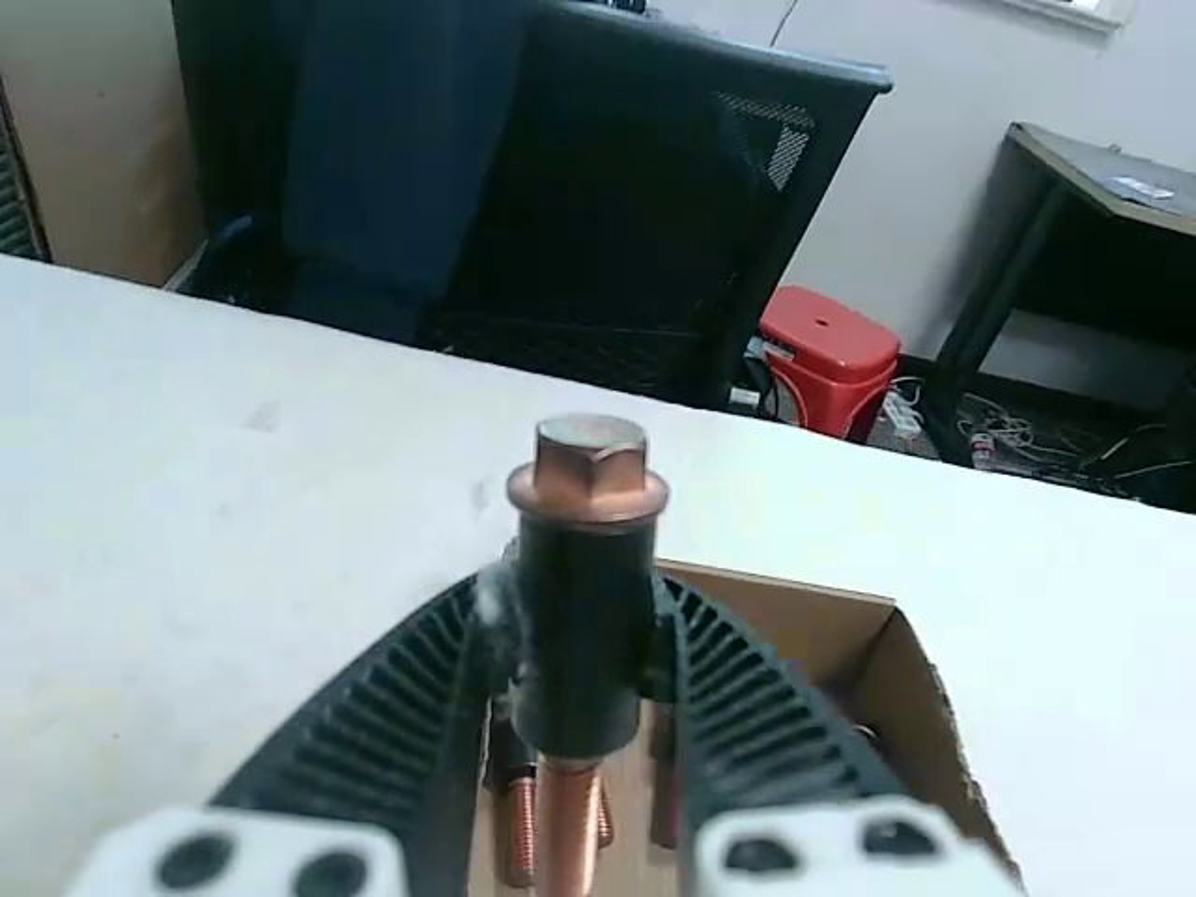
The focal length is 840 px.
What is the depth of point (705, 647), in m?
0.110
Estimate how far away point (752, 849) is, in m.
0.077
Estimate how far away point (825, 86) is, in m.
0.603
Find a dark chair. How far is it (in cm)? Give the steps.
Position in the image: (617, 187)
Endpoints: (187, 106), (801, 240)
Size in the image = √((801 − 187)² + (240 − 106)²) = 628 px
True size ≈ 49.9 cm
Depth = focal length × true size ÷ size in the image = 840 × 49.9 ÷ 628 = 66.7 cm
